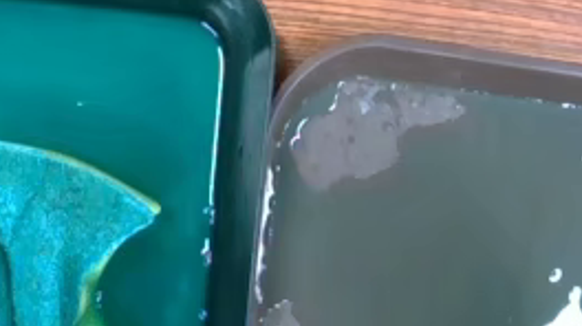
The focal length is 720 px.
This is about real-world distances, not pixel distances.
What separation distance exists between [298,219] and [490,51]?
0.341ft

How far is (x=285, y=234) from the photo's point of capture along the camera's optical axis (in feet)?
0.944

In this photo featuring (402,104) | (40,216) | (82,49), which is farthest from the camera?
(402,104)

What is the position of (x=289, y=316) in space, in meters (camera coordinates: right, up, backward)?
(-0.001, -0.062, -0.289)

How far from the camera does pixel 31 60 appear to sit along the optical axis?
25.6 cm

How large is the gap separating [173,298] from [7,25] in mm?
119

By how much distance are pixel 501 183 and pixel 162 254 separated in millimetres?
146

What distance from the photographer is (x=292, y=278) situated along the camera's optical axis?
0.948ft

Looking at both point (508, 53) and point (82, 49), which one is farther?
point (508, 53)

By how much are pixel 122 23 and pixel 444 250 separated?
0.524 ft

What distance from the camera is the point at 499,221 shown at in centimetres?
31.6

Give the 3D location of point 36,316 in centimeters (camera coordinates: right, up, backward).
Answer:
(-8.6, -5.2, -22.9)

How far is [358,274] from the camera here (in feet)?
0.977

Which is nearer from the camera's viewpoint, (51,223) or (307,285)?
(51,223)

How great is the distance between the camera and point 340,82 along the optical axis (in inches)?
11.53

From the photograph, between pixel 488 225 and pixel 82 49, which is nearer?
pixel 82 49

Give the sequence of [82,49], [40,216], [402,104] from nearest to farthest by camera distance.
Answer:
[40,216] → [82,49] → [402,104]

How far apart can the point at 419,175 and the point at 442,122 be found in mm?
23

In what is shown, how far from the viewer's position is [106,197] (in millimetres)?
235

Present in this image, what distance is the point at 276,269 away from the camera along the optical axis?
0.941 ft

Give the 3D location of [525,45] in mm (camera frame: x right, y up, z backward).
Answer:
(96, 48, -321)

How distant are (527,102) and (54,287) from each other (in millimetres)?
208

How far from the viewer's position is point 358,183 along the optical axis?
297 mm
